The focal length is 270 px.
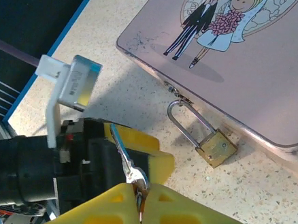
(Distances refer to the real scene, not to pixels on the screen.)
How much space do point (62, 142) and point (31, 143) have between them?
3.4 cm

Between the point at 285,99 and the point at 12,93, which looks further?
the point at 12,93

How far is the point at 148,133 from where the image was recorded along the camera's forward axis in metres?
0.34

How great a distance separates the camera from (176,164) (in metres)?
0.29

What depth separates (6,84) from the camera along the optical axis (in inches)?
26.93

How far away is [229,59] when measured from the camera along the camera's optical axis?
20.1 cm

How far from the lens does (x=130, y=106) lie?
38.2cm

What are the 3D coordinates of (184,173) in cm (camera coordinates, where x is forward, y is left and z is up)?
(28.0, -3.7, -6.3)

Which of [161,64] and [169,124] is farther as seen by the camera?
[169,124]

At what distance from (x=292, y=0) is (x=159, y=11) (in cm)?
13.9

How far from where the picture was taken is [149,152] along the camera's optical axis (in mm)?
215

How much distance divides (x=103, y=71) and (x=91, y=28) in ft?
0.57

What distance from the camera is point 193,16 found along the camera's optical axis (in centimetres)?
25.1

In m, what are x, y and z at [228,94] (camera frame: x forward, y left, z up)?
(0.188, -0.055, 0.012)

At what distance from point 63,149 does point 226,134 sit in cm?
16.0

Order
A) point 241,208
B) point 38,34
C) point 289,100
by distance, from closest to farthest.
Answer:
point 289,100, point 241,208, point 38,34

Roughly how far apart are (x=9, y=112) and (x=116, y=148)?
60.9 centimetres

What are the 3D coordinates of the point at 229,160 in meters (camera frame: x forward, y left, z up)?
(0.258, -0.076, -0.046)

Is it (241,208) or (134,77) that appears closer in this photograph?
(241,208)

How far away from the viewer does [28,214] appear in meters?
0.39

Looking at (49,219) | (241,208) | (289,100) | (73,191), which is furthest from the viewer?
(49,219)

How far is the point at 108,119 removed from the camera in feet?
1.31

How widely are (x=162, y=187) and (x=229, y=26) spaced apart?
0.561 feet
